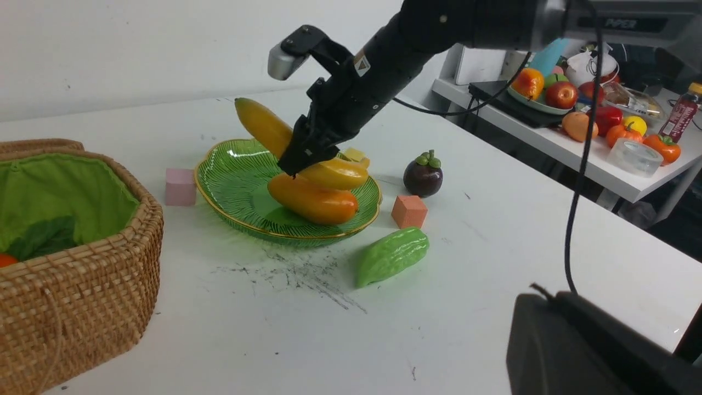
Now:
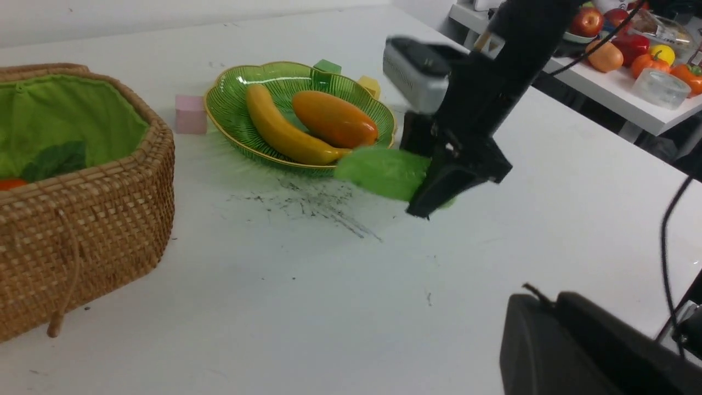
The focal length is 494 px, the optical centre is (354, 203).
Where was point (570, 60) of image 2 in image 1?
[548, 131]
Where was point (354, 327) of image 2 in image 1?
out of view
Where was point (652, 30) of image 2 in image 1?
[625, 102]
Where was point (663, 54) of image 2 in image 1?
[635, 125]
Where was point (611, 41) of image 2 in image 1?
[585, 113]
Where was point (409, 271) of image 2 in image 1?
[394, 343]
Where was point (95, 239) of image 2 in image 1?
[78, 317]
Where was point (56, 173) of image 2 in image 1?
[44, 249]
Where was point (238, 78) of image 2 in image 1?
[229, 151]
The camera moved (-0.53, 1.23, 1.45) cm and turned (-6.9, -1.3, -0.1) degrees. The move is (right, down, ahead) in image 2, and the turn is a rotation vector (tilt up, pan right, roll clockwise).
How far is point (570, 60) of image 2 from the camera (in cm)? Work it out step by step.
Match in image 1: (548, 131)
Lens distortion: small
With the camera's turn undone = (548, 131) rotated by (6.9, 1.3, 0.1) degrees = (566, 68)
Parallax in y = 68 - 60 = 8 px, too small to triangulate
Estimated depth ≈ 118.3 cm
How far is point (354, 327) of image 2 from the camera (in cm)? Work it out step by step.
Match in image 1: out of view, so can't triangulate
Estimated depth ≈ 46.8 cm
